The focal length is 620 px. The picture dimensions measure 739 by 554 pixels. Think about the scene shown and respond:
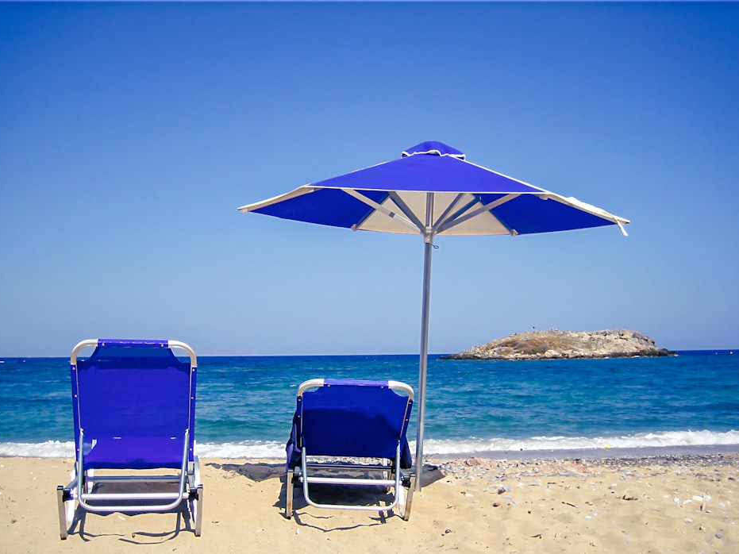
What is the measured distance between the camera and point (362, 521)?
405 centimetres

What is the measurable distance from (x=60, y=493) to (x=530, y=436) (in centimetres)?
861

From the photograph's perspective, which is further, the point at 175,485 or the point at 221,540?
the point at 175,485

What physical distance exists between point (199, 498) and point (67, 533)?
0.80 metres

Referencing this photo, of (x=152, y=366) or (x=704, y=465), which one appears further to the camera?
(x=704, y=465)

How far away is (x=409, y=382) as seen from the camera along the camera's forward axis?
29113mm

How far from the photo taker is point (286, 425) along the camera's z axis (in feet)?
37.1

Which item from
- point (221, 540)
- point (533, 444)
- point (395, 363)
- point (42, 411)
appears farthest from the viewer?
point (395, 363)

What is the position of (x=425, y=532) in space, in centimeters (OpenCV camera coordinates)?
(35, 161, 390)

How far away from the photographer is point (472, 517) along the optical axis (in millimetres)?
4160

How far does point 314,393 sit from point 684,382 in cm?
2338

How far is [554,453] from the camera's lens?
874 cm

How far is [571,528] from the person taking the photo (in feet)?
12.7

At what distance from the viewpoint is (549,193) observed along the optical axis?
3.75 metres

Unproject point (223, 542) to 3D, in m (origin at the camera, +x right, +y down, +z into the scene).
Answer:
(-0.86, 1.56, 3.60)

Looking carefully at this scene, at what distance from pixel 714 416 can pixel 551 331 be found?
40.6 m

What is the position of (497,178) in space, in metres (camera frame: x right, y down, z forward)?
(0.82, -0.64, 3.98)

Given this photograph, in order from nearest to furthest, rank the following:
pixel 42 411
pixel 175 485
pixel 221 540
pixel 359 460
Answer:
pixel 221 540, pixel 175 485, pixel 359 460, pixel 42 411

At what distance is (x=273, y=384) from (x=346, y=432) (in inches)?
710

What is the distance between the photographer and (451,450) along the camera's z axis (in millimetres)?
9099

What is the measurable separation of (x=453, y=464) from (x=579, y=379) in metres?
20.2

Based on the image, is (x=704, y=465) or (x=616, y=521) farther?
(x=704, y=465)

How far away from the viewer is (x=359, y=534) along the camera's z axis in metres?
3.82
